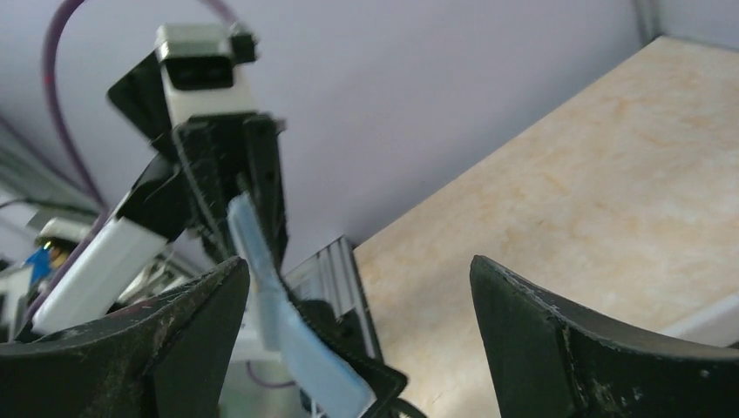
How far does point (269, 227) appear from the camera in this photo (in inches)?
10.05

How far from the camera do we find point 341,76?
0.656m

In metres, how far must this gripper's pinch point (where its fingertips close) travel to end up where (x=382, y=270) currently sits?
0.571

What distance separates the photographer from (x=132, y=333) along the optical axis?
0.075 meters

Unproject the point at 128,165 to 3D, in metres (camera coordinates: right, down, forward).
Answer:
(-0.427, -0.083, 0.662)

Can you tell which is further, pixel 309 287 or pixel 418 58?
pixel 309 287

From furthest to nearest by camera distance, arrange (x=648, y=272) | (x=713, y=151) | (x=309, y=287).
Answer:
(x=309, y=287)
(x=713, y=151)
(x=648, y=272)

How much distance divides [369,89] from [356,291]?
1.224ft

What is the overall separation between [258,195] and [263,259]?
0.252 feet

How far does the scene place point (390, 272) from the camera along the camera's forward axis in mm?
696

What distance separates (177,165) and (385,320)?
0.421 m

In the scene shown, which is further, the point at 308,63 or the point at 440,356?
the point at 308,63

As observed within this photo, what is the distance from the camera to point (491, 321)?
124 millimetres

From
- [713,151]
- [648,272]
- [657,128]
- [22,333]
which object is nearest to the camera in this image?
[22,333]

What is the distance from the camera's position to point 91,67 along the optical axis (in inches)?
22.42

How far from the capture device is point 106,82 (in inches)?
22.93

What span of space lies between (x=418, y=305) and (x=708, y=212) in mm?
396

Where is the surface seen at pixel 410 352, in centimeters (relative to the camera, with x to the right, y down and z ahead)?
(6.0, 21.1, 56.5)

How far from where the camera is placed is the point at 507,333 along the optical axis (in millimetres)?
110

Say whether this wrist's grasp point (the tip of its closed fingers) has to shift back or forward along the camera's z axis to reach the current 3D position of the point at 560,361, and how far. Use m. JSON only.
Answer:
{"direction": "back", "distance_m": 0.068}

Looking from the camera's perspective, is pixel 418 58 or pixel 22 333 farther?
pixel 418 58

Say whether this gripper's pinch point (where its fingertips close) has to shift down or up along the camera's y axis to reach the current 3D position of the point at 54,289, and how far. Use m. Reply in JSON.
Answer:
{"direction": "down", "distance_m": 0.060}

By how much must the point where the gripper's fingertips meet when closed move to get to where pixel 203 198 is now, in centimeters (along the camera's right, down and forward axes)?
(-10.6, -2.9, 9.9)

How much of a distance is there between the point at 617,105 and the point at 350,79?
45.8cm

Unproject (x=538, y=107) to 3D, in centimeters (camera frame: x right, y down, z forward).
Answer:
(34.5, -21.2, 76.4)

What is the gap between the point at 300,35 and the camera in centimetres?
60.8

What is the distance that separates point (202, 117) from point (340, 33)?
0.433m
